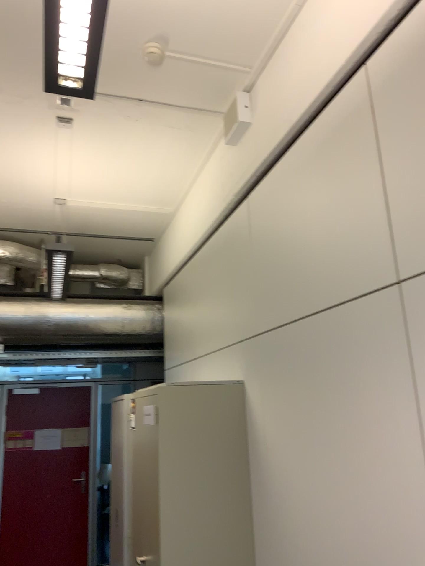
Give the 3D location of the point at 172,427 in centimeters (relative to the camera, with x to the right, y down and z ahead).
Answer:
(-21, 80, 253)

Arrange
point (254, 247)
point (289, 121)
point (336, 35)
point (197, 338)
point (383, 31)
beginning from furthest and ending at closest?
1. point (197, 338)
2. point (254, 247)
3. point (289, 121)
4. point (336, 35)
5. point (383, 31)

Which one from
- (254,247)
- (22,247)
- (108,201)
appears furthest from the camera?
(22,247)

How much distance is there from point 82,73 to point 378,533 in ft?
5.64

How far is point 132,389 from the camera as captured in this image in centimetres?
494

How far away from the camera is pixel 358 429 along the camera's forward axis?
171 cm

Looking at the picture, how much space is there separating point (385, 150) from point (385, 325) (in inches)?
23.6

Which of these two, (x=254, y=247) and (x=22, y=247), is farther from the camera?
(x=22, y=247)

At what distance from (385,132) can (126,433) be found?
9.99 feet

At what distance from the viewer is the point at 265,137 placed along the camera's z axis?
2.58 meters

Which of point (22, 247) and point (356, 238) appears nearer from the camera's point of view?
point (356, 238)

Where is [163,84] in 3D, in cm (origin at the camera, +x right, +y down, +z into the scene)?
(-27, -109, 267)

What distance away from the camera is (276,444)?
2.34 metres

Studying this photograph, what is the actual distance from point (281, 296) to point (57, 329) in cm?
297

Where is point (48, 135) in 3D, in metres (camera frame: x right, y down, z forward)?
(-1.06, -0.93, 3.09)

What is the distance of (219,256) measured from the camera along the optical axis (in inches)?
130

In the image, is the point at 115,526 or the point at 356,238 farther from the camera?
the point at 115,526

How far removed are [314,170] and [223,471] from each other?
1.62 metres

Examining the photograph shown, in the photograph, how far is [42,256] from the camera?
4688mm

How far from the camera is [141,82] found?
2.63 meters

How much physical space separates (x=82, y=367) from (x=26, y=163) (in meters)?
2.13

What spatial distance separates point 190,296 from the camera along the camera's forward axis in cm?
396

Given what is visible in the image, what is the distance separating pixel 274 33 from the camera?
2.37 m
